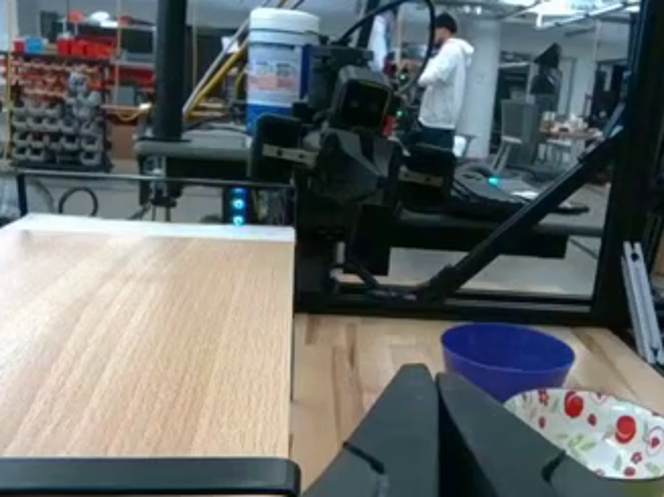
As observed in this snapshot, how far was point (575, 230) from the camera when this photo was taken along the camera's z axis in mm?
765

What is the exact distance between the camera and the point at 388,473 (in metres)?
0.07

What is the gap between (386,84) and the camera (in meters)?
0.58

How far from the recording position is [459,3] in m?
4.16

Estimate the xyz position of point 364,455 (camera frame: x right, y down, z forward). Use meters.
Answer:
(0.004, 0.023, 0.073)

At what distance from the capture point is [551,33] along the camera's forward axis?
414.7 centimetres

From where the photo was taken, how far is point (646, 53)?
66.5cm

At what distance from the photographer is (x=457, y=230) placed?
2.556ft

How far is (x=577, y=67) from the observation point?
4.13 meters

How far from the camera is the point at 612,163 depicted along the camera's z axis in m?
0.71
